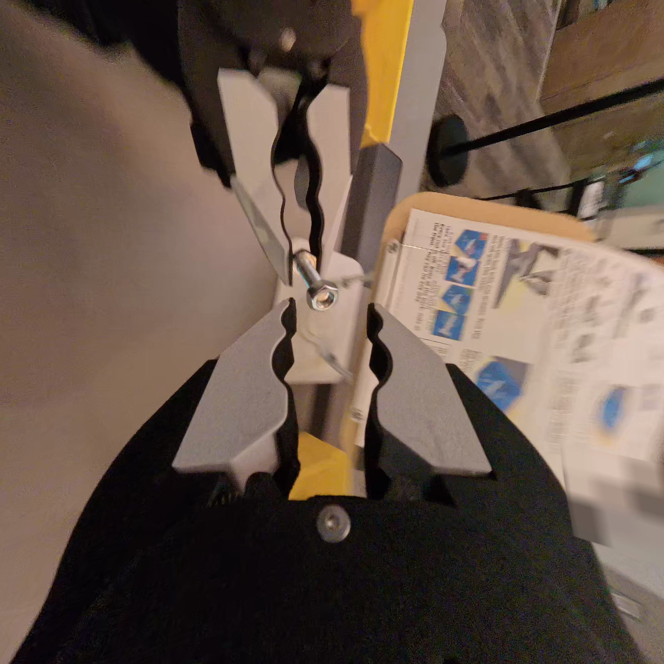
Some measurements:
which is nearer, point (463,423) or point (392,249)
a) point (392,249) b) point (463,423)
Answer: b
which is nearer, point (605,243) or point (556,286)
a) point (605,243) b) point (556,286)
Answer: b
which is nearer, point (600,3) or point (84,337)
a) point (84,337) b) point (600,3)
Answer: a
Please report the distance between the lens and point (215,168).
a) 160 mm b) 287 mm
Answer: a
